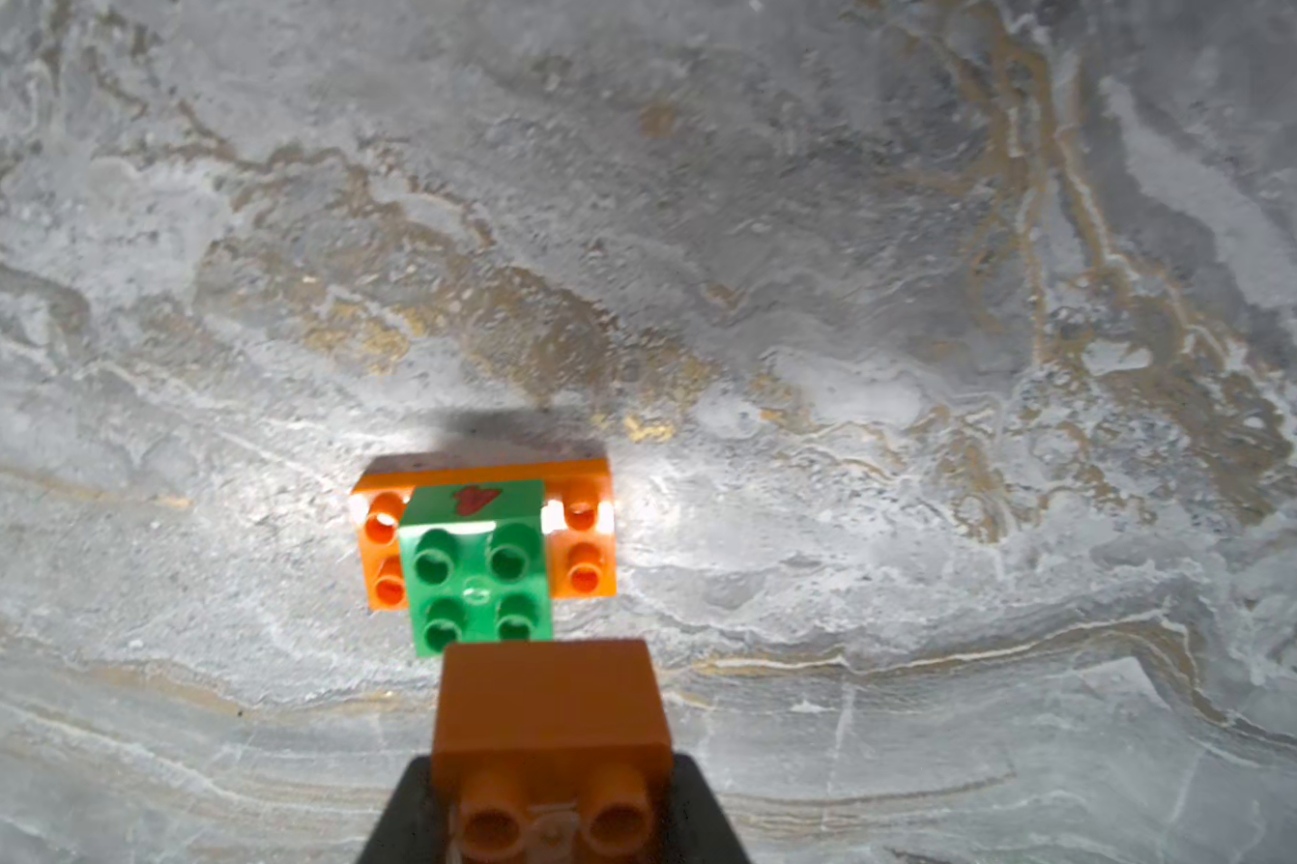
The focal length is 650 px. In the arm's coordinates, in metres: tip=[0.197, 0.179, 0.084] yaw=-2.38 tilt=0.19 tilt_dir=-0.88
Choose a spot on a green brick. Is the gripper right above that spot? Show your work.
Green brick: pixel (473, 548)
Where the gripper would land: (561, 796)
Offset right in the picture ≈ -0.018 m
Offset up in the picture ≈ 0.013 m
Picture right, in the arm's axes = (cos(yaw), sin(yaw)) = (cos(-2.38), sin(-2.38)) = (-0.724, -0.690)
Picture up, in the arm's axes = (-sin(yaw), cos(yaw)) = (0.690, -0.724)
Move = offset right × picture right + offset up × picture up = -0.018 × (-0.724, -0.690) + 0.013 × (0.690, -0.724) = (0.022, 0.003) m
New position = tip + move = (0.197, 0.179) + (0.022, 0.003) = (0.219, 0.182) m
Distance to move = √(0.022² + 0.003²) = 0.022 m
Lined up (within 0.02 m)? 0.022 ≥ 0.02, so no
